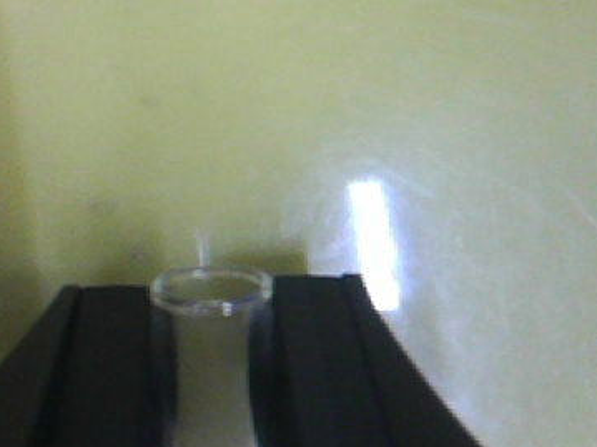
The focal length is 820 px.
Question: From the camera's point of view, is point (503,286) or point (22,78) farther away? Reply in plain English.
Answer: Measured from the camera, the farther of point (22,78) and point (503,286) is point (503,286).

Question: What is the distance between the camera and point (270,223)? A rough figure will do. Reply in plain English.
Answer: In this image, the depth of point (270,223) is roughly 14 cm.

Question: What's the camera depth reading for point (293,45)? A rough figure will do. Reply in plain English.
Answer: The range from the camera to point (293,45) is 14 cm.

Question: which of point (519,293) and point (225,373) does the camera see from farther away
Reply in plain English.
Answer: Of the two, point (519,293) and point (225,373), the farther is point (519,293).

